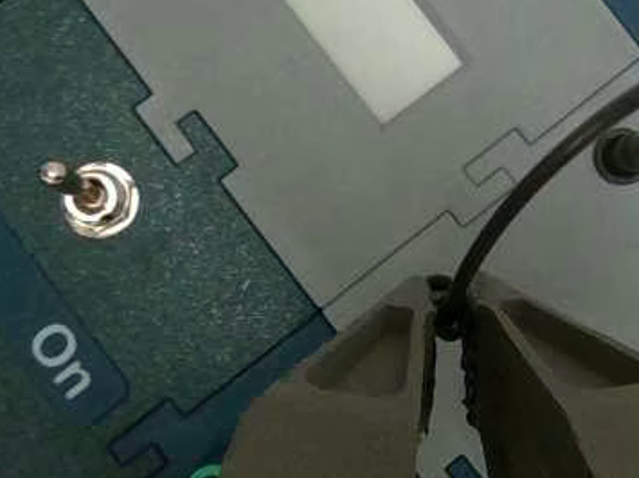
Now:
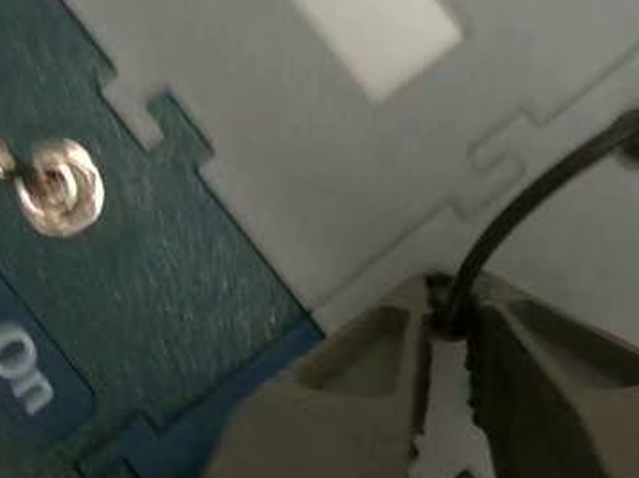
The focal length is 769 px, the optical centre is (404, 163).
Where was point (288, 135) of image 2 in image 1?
[304, 150]
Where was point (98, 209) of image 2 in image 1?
[132, 215]
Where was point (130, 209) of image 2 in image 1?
[161, 215]
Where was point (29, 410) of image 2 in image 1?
[68, 396]
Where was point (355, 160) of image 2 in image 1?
[364, 173]
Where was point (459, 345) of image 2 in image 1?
[456, 345]
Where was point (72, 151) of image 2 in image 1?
[111, 163]
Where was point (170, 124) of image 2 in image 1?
[198, 139]
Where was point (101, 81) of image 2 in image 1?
[137, 100]
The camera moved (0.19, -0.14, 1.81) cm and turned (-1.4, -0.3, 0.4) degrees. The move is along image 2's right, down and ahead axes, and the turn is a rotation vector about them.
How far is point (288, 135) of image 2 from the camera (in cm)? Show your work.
Same point in image 1: (304, 150)
Lens distortion: small
Corrected for the turn = (304, 150) rotated by (1.4, 0.3, -0.4) degrees = (308, 132)
Shift in x = 308 - 288 = 20 px
Pixels from centre = 308 - 404 = -96 px
Depth = (focal length · move right - pixels from centre · move ahead) / shift = (769 · 0.19 - (-96) · 1.81) / 20 = (146.11 - (-173.76)) / 20 = 319.87 / 20 = 16.0 cm
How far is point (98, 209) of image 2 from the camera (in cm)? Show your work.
Same point in image 1: (132, 215)
Lens distortion: small
Corrected for the turn = (132, 215) rotated by (1.4, 0.3, -0.4) degrees = (137, 198)
Shift in x = 137 - 98 = 39 px
Pixels from centre = 137 - 404 = -267 px
Depth = (focal length · move right - pixels from centre · move ahead) / shift = (769 · 0.19 - (-267) · 1.81) / 39 = (146.11 - (-483.27)) / 39 = 629.38 / 39 = 16.1 cm
